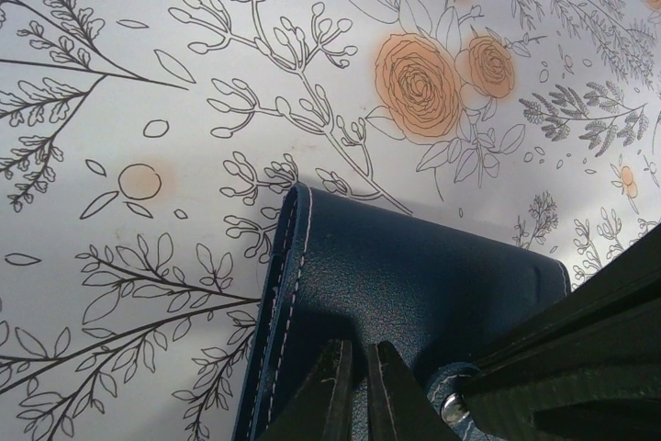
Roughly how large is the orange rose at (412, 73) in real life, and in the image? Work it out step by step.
Real size ~ 3.9 cm
Opposite edges: (393, 34), (444, 135)
Size in the image = sqrt((444 - 393)**2 + (135 - 34)**2) = 113 px
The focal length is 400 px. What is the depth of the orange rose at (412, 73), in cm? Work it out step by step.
Depth = focal length * real size / size in the image = 400 * 3.9 / 113 = 13.8 cm
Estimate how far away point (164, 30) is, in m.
0.101
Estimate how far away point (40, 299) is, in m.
0.082
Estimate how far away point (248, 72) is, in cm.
11.0
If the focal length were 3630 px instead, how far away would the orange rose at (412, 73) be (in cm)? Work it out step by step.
Depth = focal length * real size / size in the image = 3630 * 3.9 / 113 = 125.3 cm
